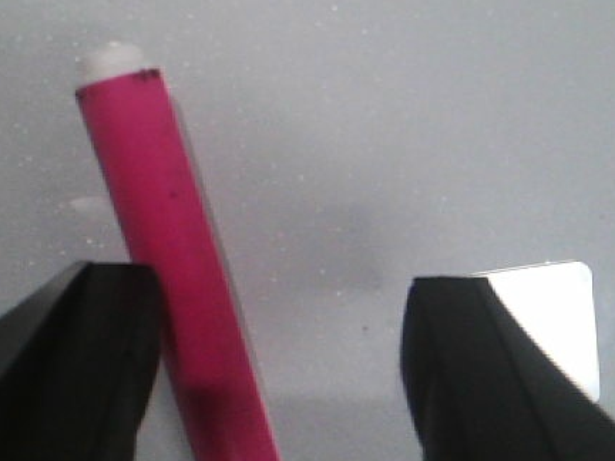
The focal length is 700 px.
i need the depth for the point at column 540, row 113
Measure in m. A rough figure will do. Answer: 0.14 metres
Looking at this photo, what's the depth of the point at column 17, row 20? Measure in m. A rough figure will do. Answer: 0.13 metres
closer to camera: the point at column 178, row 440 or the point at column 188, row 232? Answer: the point at column 188, row 232
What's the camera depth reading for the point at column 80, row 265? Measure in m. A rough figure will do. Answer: 0.11 metres
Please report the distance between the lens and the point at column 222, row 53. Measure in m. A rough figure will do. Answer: 0.13 metres
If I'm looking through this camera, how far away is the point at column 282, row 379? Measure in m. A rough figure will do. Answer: 0.15 metres
